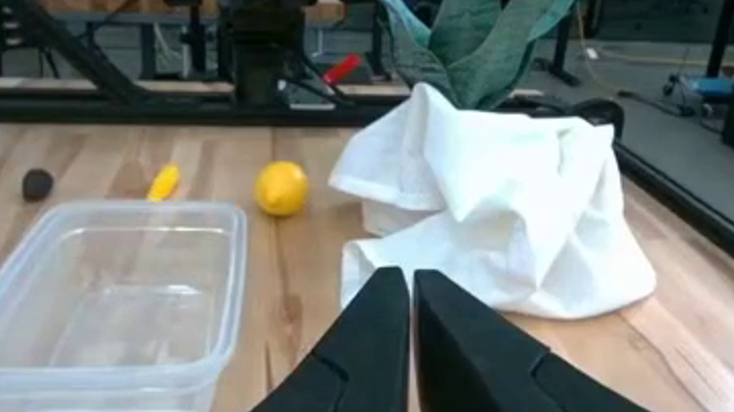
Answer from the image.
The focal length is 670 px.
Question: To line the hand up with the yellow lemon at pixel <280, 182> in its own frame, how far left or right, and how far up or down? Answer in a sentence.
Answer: Move the gripper 7.5 cm to the left and 12.3 cm down.

